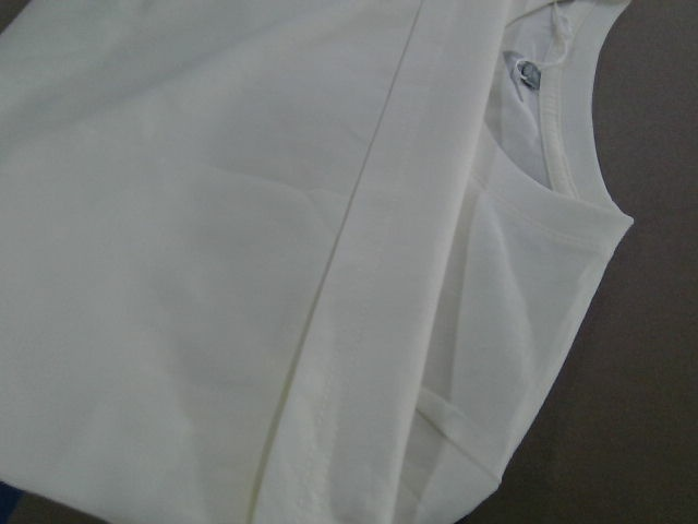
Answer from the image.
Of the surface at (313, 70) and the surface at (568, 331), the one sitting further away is the surface at (313, 70).
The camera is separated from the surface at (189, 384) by 0.19 m.
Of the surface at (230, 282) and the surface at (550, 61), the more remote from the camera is the surface at (550, 61).
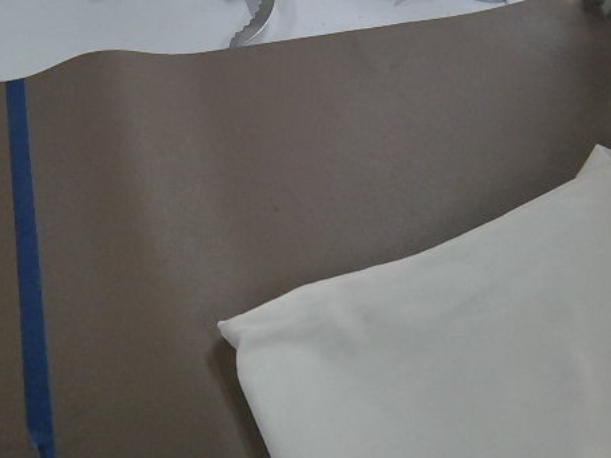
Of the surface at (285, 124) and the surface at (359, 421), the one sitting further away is the surface at (285, 124).
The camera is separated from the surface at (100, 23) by 0.51 m.
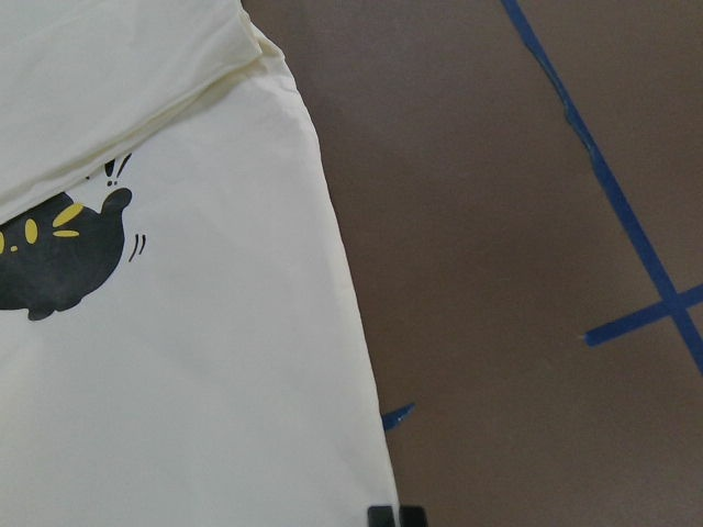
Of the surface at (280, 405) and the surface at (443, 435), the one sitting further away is the surface at (443, 435).
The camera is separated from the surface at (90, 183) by 0.36 m.
